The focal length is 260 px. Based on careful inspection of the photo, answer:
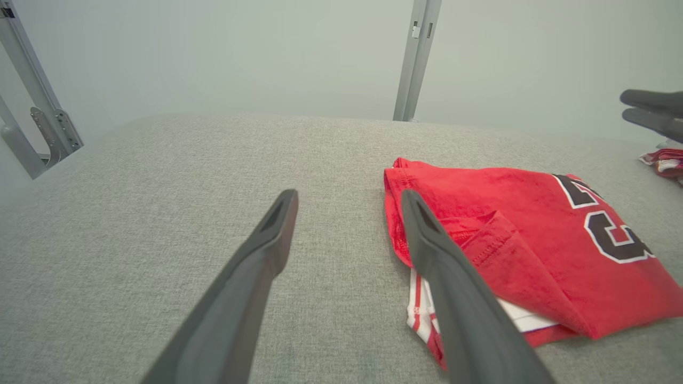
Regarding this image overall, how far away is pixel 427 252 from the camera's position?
0.08 meters

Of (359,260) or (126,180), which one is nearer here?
(359,260)

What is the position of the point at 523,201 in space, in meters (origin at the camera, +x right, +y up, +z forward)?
(0.155, -0.016, 0.216)

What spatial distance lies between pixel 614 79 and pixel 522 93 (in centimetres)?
28.9

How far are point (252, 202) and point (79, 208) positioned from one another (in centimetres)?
16.8

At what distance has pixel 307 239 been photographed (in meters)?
0.22

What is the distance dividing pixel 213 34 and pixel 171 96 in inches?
8.77

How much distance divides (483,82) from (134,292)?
0.87 m

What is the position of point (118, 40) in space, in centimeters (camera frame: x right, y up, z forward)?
(-57.3, 36.6, 64.1)

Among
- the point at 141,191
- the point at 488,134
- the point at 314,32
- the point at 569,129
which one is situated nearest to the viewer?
the point at 141,191

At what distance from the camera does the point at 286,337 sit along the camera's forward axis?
0.17 metres

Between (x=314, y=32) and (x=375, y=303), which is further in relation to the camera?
(x=314, y=32)

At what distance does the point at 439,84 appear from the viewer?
2.437ft

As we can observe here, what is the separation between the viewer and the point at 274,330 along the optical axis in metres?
0.17

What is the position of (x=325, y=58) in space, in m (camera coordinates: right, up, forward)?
(-0.039, 0.330, 0.688)

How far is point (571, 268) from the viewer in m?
0.18

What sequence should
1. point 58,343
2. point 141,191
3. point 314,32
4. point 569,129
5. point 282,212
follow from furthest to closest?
point 569,129 → point 314,32 → point 141,191 → point 58,343 → point 282,212

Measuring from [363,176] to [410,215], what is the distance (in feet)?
0.67

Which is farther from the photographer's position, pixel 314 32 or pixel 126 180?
pixel 314 32

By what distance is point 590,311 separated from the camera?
16.4cm

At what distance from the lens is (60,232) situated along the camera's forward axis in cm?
21.8

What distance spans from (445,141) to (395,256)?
0.799 feet

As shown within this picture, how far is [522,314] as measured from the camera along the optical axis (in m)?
0.17
